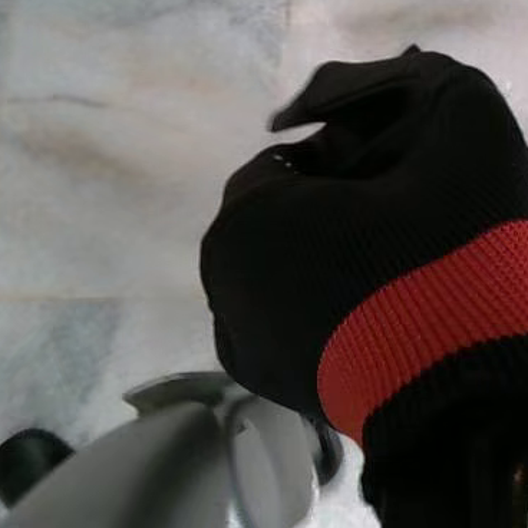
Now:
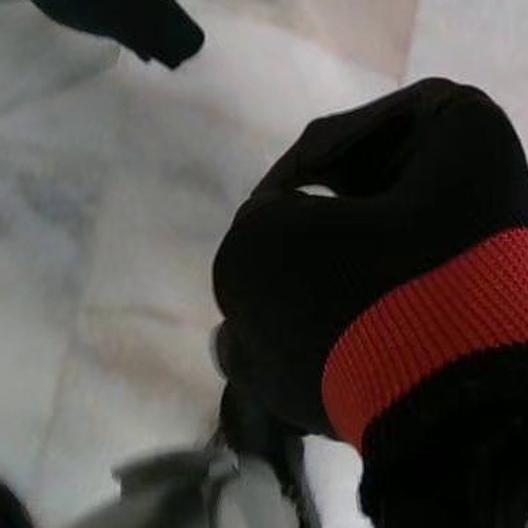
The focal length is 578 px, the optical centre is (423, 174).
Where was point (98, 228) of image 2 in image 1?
[11, 21]
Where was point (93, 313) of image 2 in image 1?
[19, 104]
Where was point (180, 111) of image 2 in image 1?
out of view
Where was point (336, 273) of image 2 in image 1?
on the gripper
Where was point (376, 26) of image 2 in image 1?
out of view
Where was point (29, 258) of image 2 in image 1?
out of view
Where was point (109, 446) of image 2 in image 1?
[53, 229]
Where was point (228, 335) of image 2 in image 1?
on the gripper
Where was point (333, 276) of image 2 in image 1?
on the gripper
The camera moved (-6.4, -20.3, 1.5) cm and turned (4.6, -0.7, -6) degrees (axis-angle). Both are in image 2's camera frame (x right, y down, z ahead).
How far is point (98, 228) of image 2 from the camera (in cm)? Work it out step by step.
Same point in image 1: (11, 21)
Lens distortion: small
Corrected for the turn = (11, 21) rotated by (-4.6, 0.7, 6) degrees = (45, 30)
Shift in y = 30 − 228 = -198 px
Pixels from centre = 30 − 174 = -144 px
Depth = (focal length × move down − pixels from centre × move ahead) ÷ shift = (578 × (-20.3) − (-144) × 1.5) ÷ (-198) = (-11733.4 − (-216)) ÷ (-198) = -11517.4 ÷ (-198) = 58.2 cm
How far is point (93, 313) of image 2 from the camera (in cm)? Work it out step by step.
Same point in image 1: (19, 104)
Lens distortion: small
Corrected for the turn = (19, 104) rotated by (-4.6, 0.7, 6) degrees = (40, 110)
Shift in y = 110 − 313 = -203 px
Pixels from centre = 110 − 174 = -64 px
Depth = (focal length × move down − pixels from centre × move ahead) ÷ shift = (578 × (-20.3) − (-64) × 1.5) ÷ (-203) = (-11733.4 − (-96)) ÷ (-203) = -11637.4 ÷ (-203) = 57.3 cm
